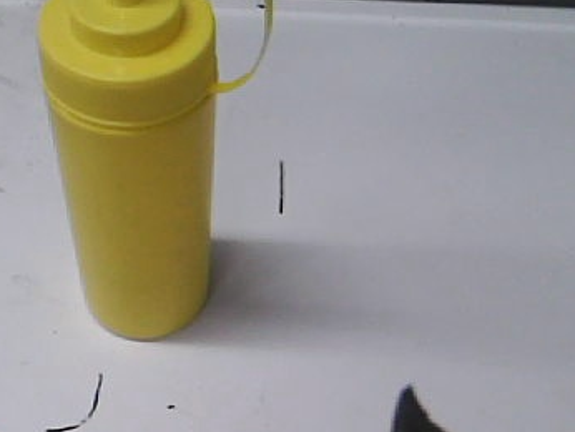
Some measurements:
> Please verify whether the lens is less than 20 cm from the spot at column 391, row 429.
no
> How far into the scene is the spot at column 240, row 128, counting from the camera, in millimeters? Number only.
476
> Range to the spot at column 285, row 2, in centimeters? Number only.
54.9
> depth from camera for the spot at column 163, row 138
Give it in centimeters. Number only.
28.0
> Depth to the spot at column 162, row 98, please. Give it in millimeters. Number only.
268
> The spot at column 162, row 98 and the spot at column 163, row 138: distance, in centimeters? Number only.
1.7
